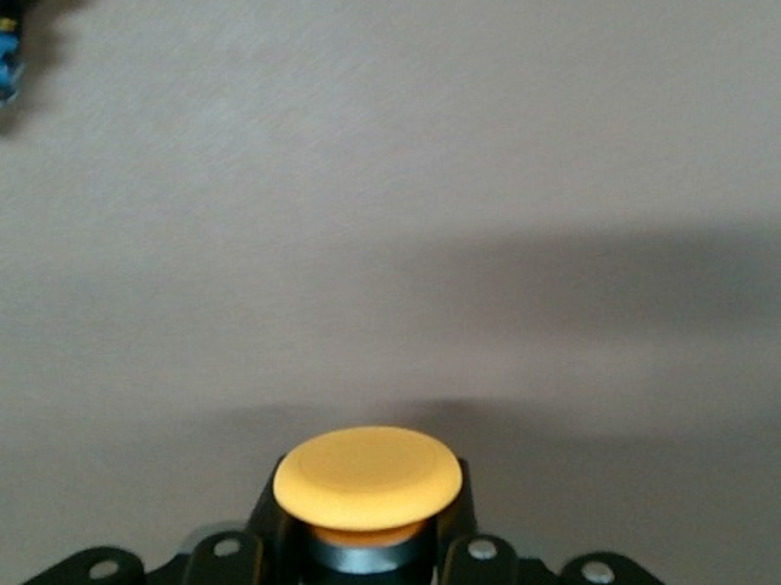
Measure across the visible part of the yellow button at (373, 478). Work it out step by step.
Real size ≈ 3.8 cm
Edges: (274, 478), (461, 478)
Size in the image = 461 - 274 = 187 px
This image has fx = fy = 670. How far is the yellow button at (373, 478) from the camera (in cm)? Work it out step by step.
Depth = focal length × real size / size in the image = 670 × 3.8 / 187 = 13.6 cm
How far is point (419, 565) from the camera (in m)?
0.125
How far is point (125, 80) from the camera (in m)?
0.197
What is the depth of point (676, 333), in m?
0.193
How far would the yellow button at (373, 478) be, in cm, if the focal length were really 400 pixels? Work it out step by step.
Depth = focal length × real size / size in the image = 400 × 3.8 / 187 = 8.1 cm
